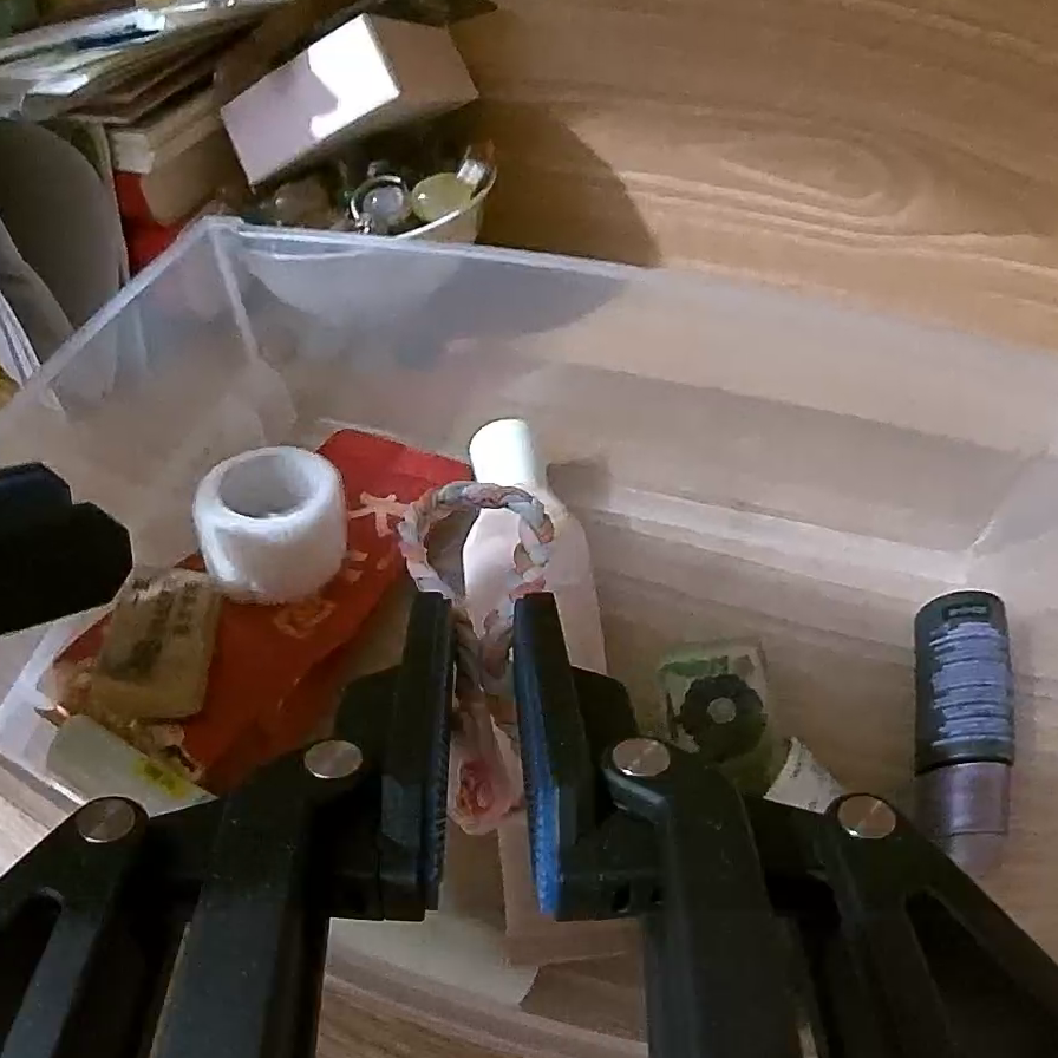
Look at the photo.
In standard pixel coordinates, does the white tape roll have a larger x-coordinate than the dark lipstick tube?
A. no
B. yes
A. no
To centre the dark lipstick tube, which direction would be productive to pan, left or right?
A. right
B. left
A. right
